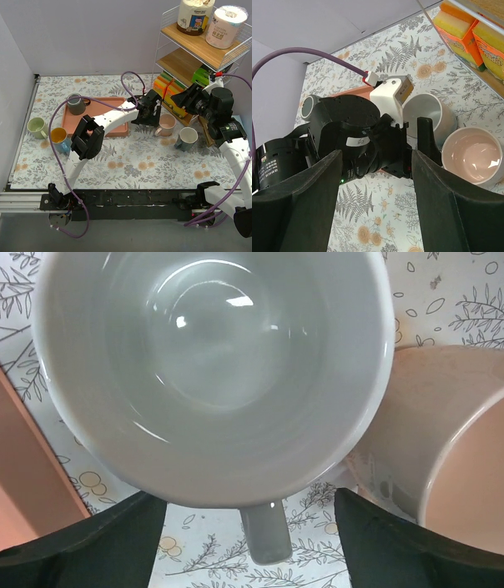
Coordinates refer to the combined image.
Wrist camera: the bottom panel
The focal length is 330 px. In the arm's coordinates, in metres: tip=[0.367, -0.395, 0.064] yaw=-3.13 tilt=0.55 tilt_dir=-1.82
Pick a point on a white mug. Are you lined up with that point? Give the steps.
White mug: at (214, 370)
Where the gripper would land: (249, 494)
Offset right in the image ≈ -0.013 m
Offset up in the image ≈ 0.053 m
Image right, in the arm's axes = (cos(yaw), sin(yaw)) = (cos(-3.13), sin(-3.13)) = (-1.000, -0.012)
Image up, in the arm's axes = (-sin(yaw), cos(yaw)) = (0.012, -1.000)
Move = offset right × image right + offset up × image up = -0.013 × (-1.000, -0.012) + 0.053 × (0.012, -1.000) = (0.014, -0.053) m
Target = tip + move = (0.367, -0.395) + (0.014, -0.053) = (0.381, -0.448) m
Length of the move = √(0.014² + (-0.053)²) = 0.055 m
Lined up (within 0.02 m)? 0.055 ≥ 0.02, so no
